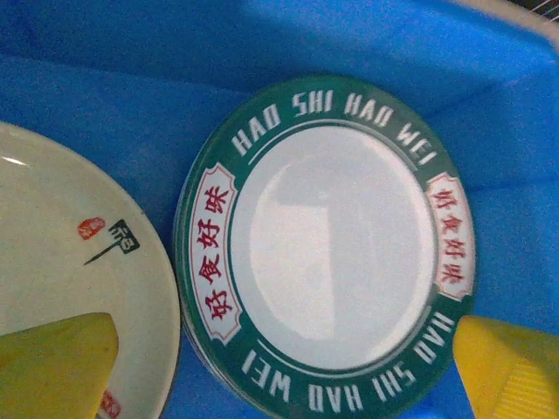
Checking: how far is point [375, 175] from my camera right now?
21.4 centimeters
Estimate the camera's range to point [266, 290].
18.1 centimeters
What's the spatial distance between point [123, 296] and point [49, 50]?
11.4 centimeters
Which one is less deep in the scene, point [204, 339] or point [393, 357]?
Point [204, 339]
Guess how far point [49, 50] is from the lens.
14.9 centimeters
